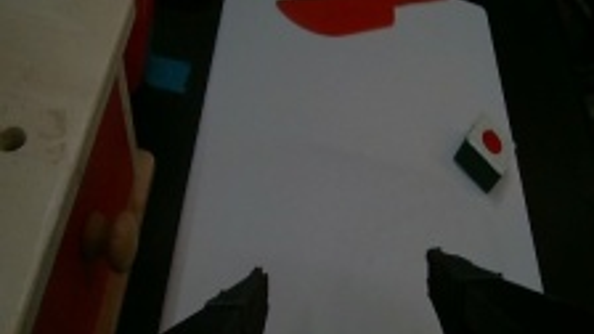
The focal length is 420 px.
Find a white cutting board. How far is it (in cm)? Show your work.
Location: (327, 165)
Edge pixels: (193, 173), (531, 241)
Size in the image = sqrt((531 - 193)^2 + (241 - 173)^2) = 345 px
True size: about 27.9 cm
Depth = focal length * true size / size in the image = 420 * 27.9 / 345 = 34.0 cm
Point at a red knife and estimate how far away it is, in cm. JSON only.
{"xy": [348, 11], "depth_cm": 41.2}
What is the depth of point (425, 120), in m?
0.38
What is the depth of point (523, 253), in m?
0.35
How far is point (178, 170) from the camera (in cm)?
29.5
